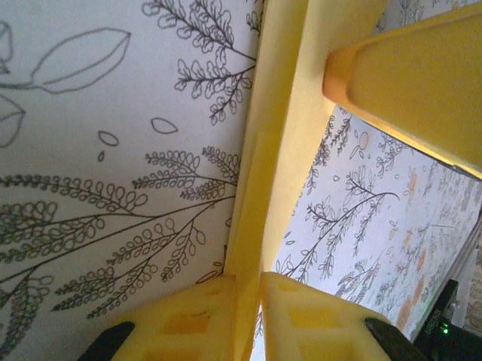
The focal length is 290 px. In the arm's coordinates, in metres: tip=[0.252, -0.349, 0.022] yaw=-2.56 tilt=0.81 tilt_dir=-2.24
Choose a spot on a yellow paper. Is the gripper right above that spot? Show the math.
Yellow paper: pixel (275, 144)
Going straight down, the gripper lands at: (249, 288)
Gap right in the picture ~ 0.012 m
Gap up in the picture ~ 0.045 m
Picture right, in the arm's axes = (cos(yaw), sin(yaw)) = (cos(-2.56), sin(-2.56)) = (-0.836, -0.549)
Picture up, in the arm's axes = (-sin(yaw), cos(yaw)) = (0.549, -0.836)
Move = gap right * picture right + gap up * picture up = 0.012 * (-0.836, -0.549) + 0.045 * (0.549, -0.836) = (0.015, -0.044) m
Target = tip + move = (0.252, -0.349) + (0.015, -0.044) = (0.267, -0.393) m
Length of the move = sqrt(0.015**2 + (-0.044)**2) = 0.046 m
Lined up (within 0.02 m)? 0.046 >= 0.02, so no
